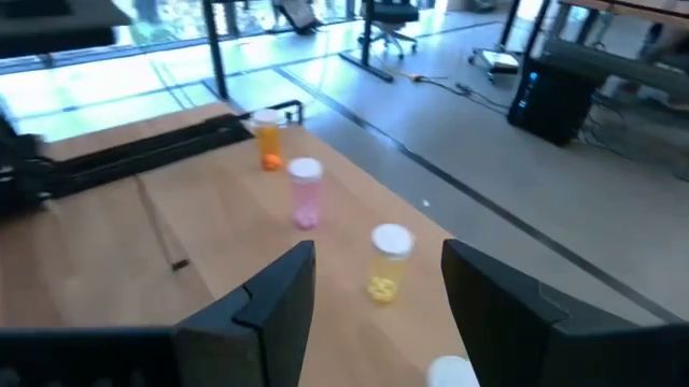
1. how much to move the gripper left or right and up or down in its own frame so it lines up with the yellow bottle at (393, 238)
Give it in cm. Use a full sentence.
The in-plane displacement from the gripper axis to the yellow bottle at (393, 238) amounts to 1.6 centimetres to the right and 5.1 centimetres down.
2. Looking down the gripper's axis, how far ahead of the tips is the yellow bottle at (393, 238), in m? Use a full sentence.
The axial distance from the jaws to the yellow bottle at (393, 238) is 0.106 metres.
